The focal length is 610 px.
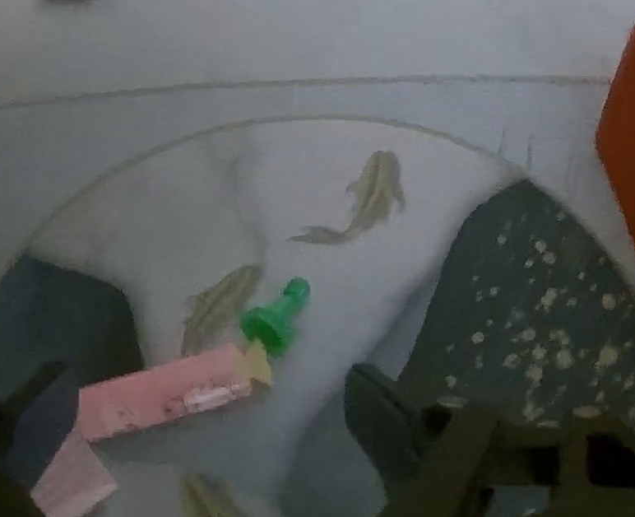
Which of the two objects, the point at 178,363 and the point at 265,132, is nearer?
the point at 178,363

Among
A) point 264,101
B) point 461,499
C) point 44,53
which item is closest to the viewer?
point 461,499

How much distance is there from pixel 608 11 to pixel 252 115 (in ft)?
0.648

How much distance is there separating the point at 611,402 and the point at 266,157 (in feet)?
0.500

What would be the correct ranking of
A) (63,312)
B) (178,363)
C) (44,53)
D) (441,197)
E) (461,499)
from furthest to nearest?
(44,53), (441,197), (63,312), (178,363), (461,499)

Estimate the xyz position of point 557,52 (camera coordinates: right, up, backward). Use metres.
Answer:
(0.115, 0.093, -0.260)

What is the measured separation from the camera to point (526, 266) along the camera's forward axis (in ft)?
0.668

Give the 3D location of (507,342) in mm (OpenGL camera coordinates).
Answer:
(62, -27, -189)

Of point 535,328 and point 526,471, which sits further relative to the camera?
point 535,328

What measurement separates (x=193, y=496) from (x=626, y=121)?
0.194 m

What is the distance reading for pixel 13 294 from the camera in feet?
0.664

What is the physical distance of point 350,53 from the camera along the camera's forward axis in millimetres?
261

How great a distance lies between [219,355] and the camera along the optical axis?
0.175 metres

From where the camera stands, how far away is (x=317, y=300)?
200 mm

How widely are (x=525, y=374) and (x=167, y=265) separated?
0.125 meters

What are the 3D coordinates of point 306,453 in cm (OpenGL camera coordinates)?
(-0.2, -5.7, -17.3)

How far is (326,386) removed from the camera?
18.4 cm

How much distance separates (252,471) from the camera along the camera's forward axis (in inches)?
6.71

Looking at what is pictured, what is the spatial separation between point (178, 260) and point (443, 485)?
0.151m

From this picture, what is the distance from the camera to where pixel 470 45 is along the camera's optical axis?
0.262 meters

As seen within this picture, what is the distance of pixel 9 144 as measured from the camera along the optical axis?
24.2 centimetres

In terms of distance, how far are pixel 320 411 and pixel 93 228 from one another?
0.108 metres

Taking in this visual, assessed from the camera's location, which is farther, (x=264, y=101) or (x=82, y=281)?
(x=264, y=101)
